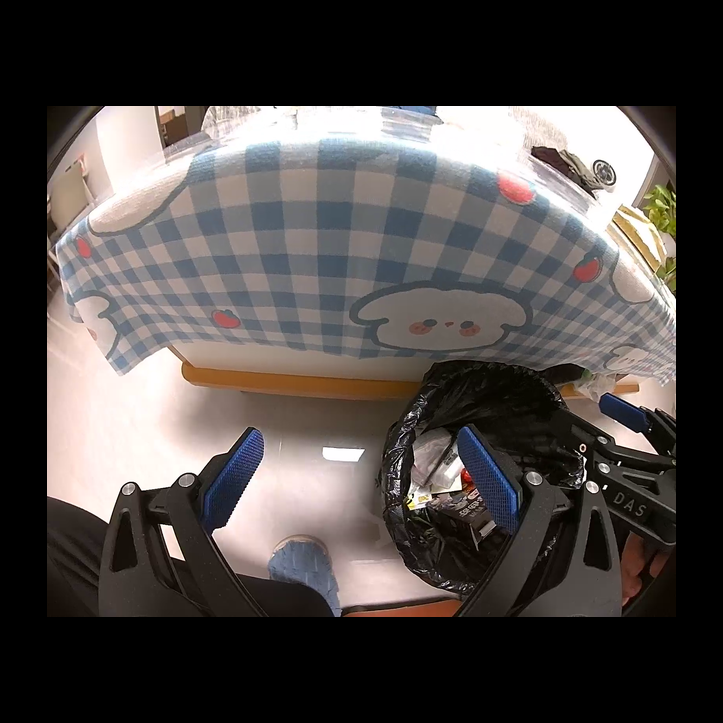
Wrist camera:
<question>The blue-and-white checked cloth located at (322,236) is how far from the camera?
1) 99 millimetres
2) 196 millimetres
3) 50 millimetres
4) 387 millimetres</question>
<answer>1</answer>
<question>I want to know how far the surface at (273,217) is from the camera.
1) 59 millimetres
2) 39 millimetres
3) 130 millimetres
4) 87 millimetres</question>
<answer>4</answer>
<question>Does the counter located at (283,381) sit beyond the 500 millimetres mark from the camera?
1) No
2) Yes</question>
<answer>1</answer>
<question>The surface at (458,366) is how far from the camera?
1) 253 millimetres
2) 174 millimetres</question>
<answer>1</answer>
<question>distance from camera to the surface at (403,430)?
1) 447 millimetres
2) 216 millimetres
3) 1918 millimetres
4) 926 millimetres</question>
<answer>2</answer>
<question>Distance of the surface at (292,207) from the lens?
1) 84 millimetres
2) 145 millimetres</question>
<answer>1</answer>
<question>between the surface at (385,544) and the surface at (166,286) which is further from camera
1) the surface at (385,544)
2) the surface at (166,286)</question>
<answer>1</answer>
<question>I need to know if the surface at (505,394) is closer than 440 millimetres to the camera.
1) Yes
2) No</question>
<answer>1</answer>
